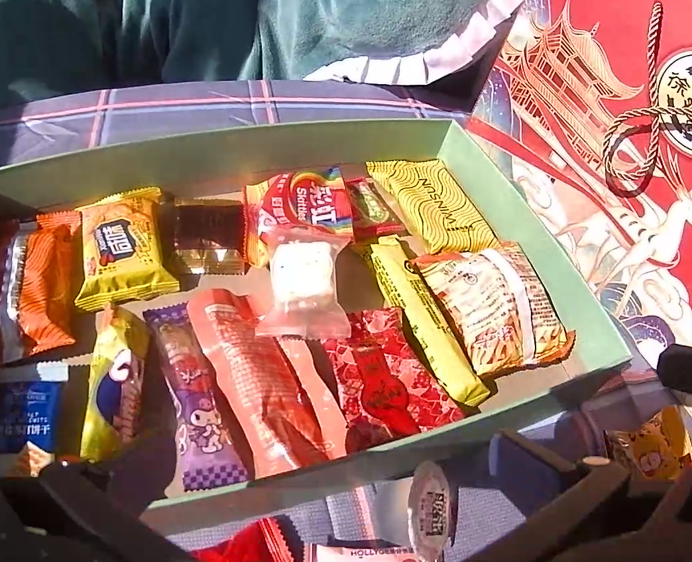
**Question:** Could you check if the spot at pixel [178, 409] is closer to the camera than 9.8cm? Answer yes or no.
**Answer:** No

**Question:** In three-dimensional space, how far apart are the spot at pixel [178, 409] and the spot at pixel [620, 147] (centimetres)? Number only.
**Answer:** 33.8

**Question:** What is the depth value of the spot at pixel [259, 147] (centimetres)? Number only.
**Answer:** 34.3

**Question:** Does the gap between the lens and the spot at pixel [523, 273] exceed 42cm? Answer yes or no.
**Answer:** No

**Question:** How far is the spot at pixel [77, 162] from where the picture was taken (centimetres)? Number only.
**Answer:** 29.1

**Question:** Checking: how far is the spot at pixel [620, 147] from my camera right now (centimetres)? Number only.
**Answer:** 31.0

